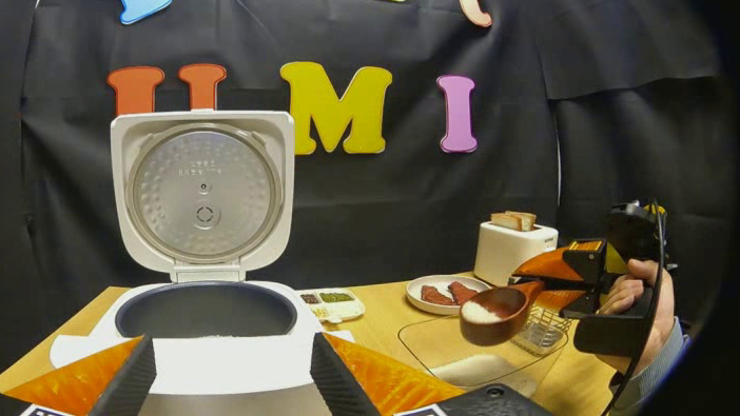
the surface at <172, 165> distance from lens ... 33.3 centimeters
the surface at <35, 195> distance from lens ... 52.4 centimeters
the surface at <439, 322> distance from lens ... 58.0 centimeters
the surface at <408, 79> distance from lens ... 92.3 centimeters
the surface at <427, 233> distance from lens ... 102.0 centimeters
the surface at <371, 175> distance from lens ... 94.3 centimeters
